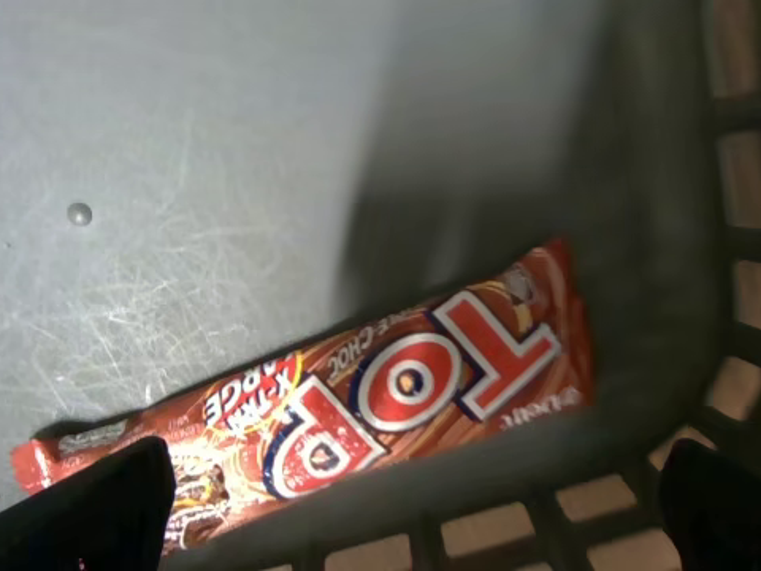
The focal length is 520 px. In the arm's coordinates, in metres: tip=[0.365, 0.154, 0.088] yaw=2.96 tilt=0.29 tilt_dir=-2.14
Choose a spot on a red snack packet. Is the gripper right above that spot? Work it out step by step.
Red snack packet: at (470, 364)
Spot straight below the gripper: (386, 363)
Error right in the picture ≈ 0.025 m
Error up in the picture ≈ -0.001 m
Picture right, in the arm's axes = (cos(yaw), sin(yaw)) = (cos(2.96), sin(2.96)) = (-0.984, 0.181)
Picture up, in the arm's axes = (-sin(yaw), cos(yaw)) = (-0.181, -0.984)
Move = error right × picture right + error up × picture up = 0.025 × (-0.984, 0.181) + (-0.001) × (-0.181, -0.984) = (-0.024, 0.006) m
Target = tip + move = (0.365, 0.154) + (-0.024, 0.006) = (0.341, 0.160) m
Length of the move = √((-0.024)² + 0.006²) = 0.025 m
Lined up (within 0.02 m)? 0.025 ≥ 0.02, so no
